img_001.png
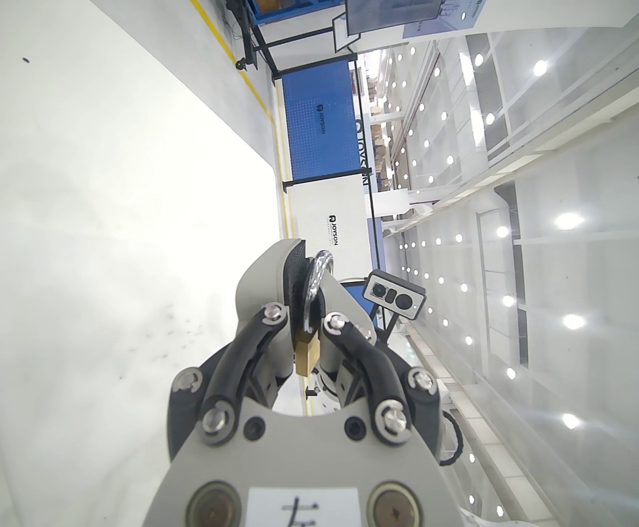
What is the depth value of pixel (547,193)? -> Roughly 3.61 m.
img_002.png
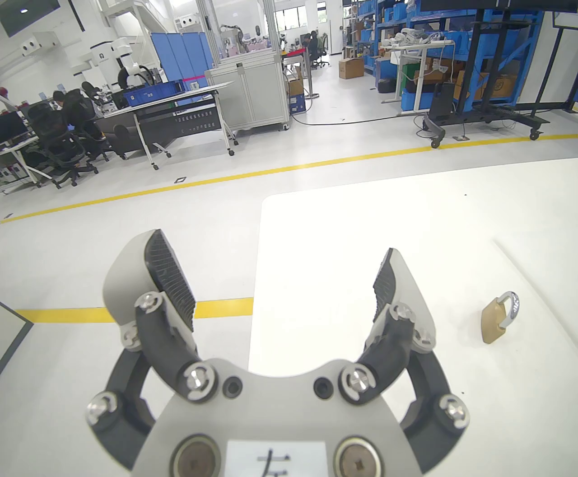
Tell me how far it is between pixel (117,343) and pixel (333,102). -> Roughly 4.53 m.
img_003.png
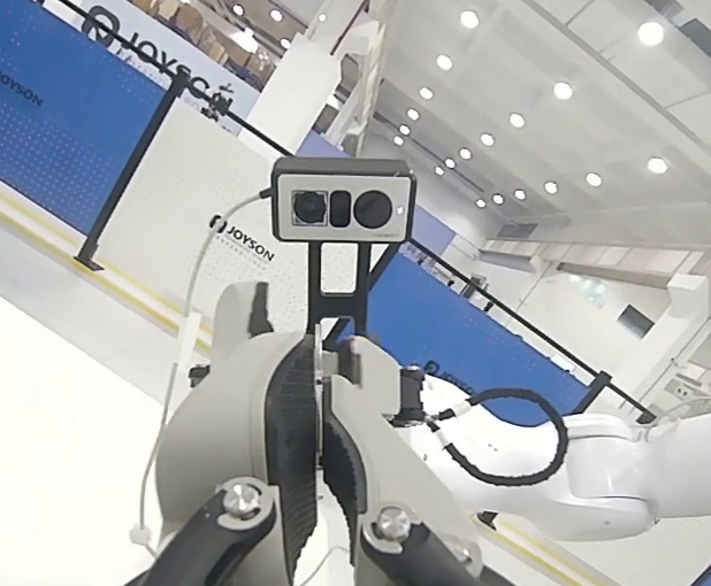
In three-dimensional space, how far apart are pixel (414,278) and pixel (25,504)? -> Roughly 2.99 m.
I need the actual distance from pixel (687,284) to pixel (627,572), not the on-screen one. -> Roughly 2.81 m.
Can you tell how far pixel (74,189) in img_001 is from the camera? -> Roughly 0.18 m.
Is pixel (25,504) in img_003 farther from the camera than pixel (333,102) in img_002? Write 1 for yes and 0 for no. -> 0
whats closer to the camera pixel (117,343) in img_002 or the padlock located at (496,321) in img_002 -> The padlock located at (496,321) in img_002.
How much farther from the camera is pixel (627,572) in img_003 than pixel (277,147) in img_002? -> 1.20 m.
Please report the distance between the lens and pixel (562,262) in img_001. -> Roughly 3.43 m.
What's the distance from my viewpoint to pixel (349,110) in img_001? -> Roughly 3.09 m.
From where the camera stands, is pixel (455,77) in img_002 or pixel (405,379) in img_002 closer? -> Pixel (405,379) in img_002.
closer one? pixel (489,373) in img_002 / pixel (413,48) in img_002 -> Pixel (489,373) in img_002.
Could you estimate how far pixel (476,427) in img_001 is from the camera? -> Roughly 4.86 m.
